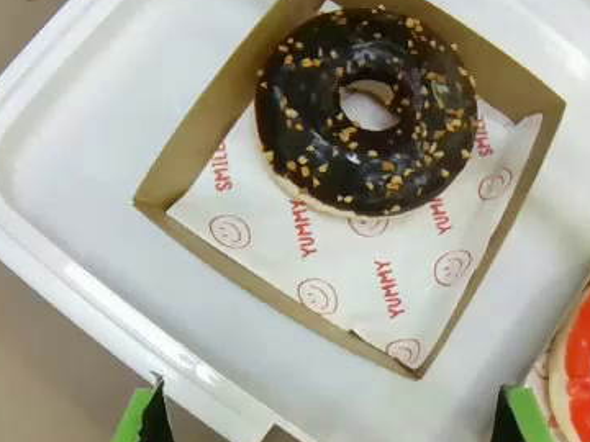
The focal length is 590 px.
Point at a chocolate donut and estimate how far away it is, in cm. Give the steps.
Pixel: (346, 167)
Edges: (256, 112), (476, 112)
Size in the image = 476 − 256 = 220 px
Physical size ≈ 8.8 cm
Depth = focal length × physical size ÷ size in the image = 590 × 8.8 ÷ 220 = 23.6 cm
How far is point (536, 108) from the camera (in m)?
0.252
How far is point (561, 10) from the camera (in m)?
0.288
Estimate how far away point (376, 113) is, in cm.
24.4
